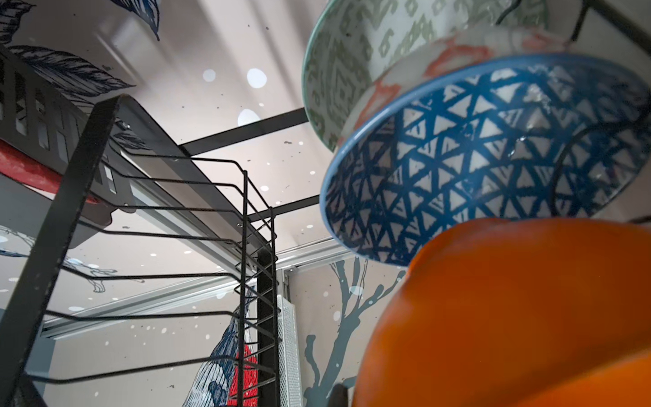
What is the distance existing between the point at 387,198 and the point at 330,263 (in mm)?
552

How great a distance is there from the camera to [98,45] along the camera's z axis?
1.113 ft

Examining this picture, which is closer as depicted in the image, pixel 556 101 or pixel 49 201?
pixel 556 101

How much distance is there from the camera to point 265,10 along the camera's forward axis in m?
0.324

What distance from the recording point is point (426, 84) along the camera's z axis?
7.7 cm

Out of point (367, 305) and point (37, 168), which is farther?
point (367, 305)

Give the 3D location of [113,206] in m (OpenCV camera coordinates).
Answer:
(-0.180, 0.004, 0.284)

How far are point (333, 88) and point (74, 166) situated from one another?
0.453 ft

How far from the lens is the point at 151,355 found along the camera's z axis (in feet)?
2.334

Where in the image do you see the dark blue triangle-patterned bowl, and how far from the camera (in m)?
(488, 159), 0.152 m

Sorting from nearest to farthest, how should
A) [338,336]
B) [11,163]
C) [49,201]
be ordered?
[11,163], [49,201], [338,336]

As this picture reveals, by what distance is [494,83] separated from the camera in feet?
0.415

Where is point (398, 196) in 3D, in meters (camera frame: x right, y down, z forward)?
(0.041, -0.004, 0.164)

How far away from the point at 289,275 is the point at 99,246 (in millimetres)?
356

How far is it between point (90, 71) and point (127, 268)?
1.421ft

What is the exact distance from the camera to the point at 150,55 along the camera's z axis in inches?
13.80

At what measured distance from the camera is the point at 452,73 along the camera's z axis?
0.242ft

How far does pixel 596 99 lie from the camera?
99 millimetres

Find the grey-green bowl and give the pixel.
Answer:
(371,20)
